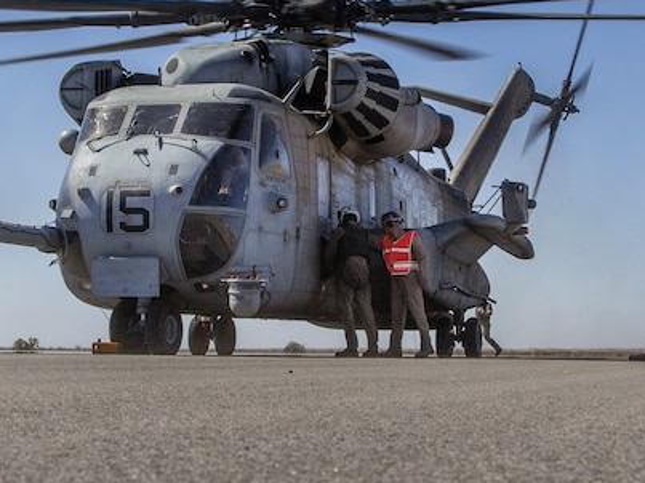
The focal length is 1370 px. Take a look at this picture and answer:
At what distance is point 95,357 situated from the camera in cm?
1257

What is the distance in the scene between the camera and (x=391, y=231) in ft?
53.2

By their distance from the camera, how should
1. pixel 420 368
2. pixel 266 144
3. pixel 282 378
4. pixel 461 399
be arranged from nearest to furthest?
1. pixel 461 399
2. pixel 282 378
3. pixel 420 368
4. pixel 266 144

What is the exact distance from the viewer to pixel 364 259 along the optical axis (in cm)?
1597

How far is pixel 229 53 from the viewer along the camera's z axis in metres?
15.6

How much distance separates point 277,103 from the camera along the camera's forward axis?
15.2 metres

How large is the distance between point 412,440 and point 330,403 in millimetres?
1655

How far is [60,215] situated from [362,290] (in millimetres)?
3703

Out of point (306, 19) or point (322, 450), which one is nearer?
point (322, 450)

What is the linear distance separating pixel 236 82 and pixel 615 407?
1015 cm

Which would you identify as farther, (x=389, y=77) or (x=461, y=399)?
(x=389, y=77)

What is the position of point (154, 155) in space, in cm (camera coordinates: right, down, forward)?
(-176, -89, 1428)

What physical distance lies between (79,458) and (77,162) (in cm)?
1151

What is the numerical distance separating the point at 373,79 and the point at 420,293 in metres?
2.52

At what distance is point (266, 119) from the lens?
14.8 meters

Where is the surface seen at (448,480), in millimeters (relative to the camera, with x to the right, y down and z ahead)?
(286, 543, 3150)

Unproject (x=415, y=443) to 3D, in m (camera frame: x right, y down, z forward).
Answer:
(0.26, 0.58, 3.96)

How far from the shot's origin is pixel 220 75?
15.5 m

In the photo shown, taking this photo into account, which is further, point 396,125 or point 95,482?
point 396,125

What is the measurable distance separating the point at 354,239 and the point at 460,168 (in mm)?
6409

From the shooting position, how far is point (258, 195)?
1454 cm

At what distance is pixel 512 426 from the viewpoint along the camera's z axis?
4679 mm

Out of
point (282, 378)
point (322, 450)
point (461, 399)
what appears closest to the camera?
point (322, 450)
